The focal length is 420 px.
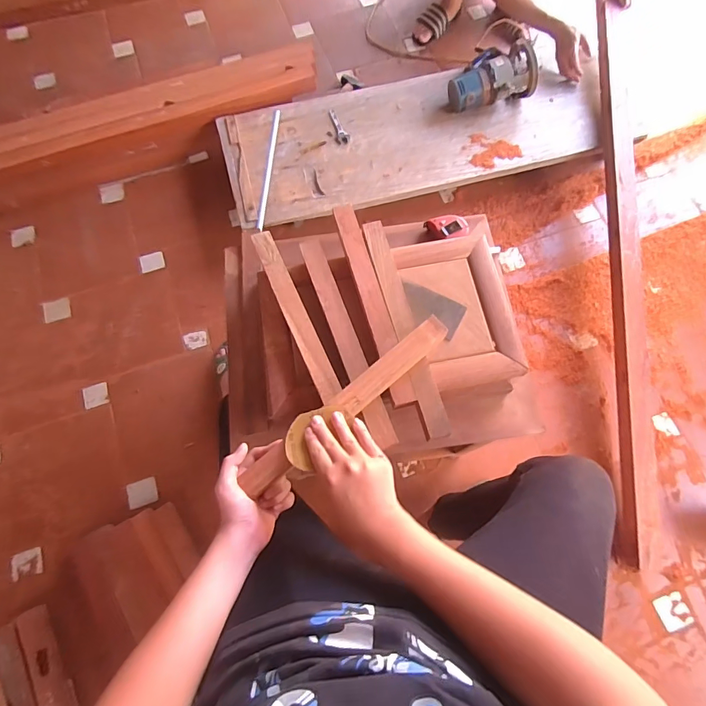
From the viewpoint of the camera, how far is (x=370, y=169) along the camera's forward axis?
1.291 m

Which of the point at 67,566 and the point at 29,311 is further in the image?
the point at 29,311

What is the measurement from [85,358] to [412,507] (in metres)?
0.984

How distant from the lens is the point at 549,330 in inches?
48.11

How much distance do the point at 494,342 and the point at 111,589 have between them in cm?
102.3

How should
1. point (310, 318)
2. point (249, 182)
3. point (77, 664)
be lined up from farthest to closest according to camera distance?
point (249, 182) > point (77, 664) > point (310, 318)

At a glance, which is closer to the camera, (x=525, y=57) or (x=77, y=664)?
(x=77, y=664)

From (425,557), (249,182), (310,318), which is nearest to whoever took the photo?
(425,557)

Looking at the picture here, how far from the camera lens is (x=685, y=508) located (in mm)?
1057

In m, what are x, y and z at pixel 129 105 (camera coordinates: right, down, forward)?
(-0.744, -0.823, 1.403)

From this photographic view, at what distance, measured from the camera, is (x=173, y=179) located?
58.00 inches

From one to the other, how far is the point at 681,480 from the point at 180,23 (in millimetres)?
2409

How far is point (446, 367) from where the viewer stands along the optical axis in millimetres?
619

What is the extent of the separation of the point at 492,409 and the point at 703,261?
1151mm

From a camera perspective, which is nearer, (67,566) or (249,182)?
(67,566)

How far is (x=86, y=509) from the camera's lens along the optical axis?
1074 mm

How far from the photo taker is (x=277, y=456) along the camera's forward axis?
1.707ft

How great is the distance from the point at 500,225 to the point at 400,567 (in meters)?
1.182

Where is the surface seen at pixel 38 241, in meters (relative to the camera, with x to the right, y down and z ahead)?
(-1.045, -0.371, 1.401)

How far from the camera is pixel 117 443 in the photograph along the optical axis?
44.90 inches

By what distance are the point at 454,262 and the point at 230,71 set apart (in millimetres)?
1225

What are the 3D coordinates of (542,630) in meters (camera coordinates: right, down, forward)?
(0.160, 0.233, 0.355)

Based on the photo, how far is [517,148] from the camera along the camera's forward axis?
4.222 ft
